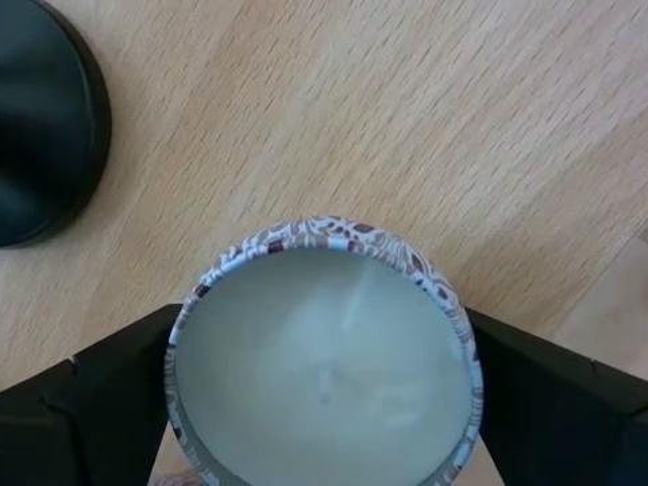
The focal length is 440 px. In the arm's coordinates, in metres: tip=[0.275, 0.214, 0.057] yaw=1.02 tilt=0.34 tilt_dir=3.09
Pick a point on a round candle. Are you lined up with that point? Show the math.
Round candle: pixel (323, 371)
Going straight down, the gripper lands at: (318, 322)
Gap right in the picture ≈ 0.003 m
Gap up in the picture ≈ -0.006 m
Picture right, in the arm's axes = (cos(yaw), sin(yaw)) = (cos(1.02), sin(1.02)) = (0.523, 0.852)
Picture up, in the arm's axes = (-sin(yaw), cos(yaw)) = (-0.852, 0.523)
Move = gap right * picture right + gap up * picture up = 0.003 * (0.523, 0.852) + (-0.006) * (-0.852, 0.523) = (0.007, -0.001) m
New position = tip + move = (0.275, 0.214) + (0.007, -0.001) = (0.282, 0.213) m
Distance to move = sqrt(0.007^2 + (-0.001)^2) = 0.007 m
Lined up (within 0.02 m)? 0.007 < 0.02, so yes
